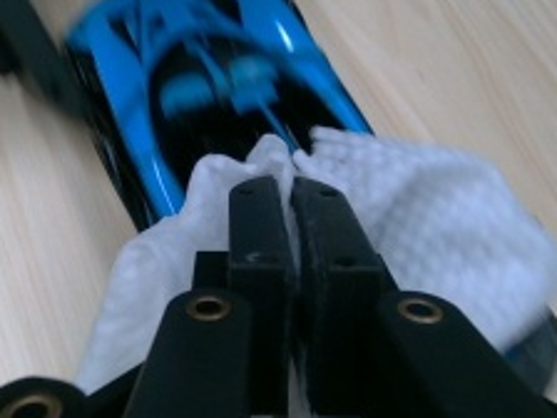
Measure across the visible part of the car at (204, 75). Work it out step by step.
Real size ≈ 6.7 cm
Opposite edges: (92, 124), (306, 31)
Size in pixels = √((306 - 92)² + (124 - 31)²) = 233 px
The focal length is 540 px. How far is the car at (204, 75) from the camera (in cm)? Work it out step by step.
Distance from the camera = focal length × real size / size in pixels = 540 × 6.7 / 233 = 15.5 cm
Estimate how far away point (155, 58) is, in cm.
14.3
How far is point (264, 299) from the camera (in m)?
0.071
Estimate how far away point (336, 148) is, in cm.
11.6
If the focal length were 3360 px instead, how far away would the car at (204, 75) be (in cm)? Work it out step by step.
Distance from the camera = focal length × real size / size in pixels = 3360 × 6.7 / 233 = 96.6 cm
